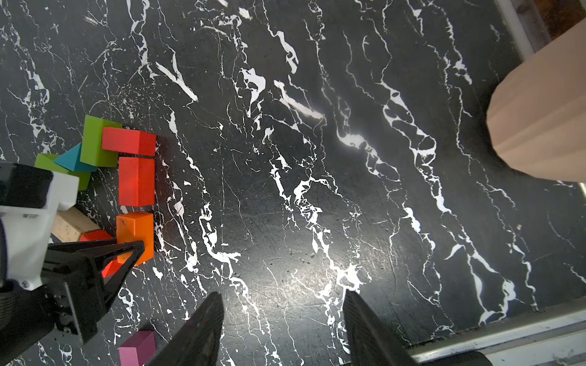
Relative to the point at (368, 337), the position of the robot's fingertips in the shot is higher.
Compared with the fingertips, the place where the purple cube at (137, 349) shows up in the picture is lower.
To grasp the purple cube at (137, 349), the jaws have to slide left.
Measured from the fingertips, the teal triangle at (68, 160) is 36 centimeters away.
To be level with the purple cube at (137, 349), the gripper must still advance 9 centimeters.
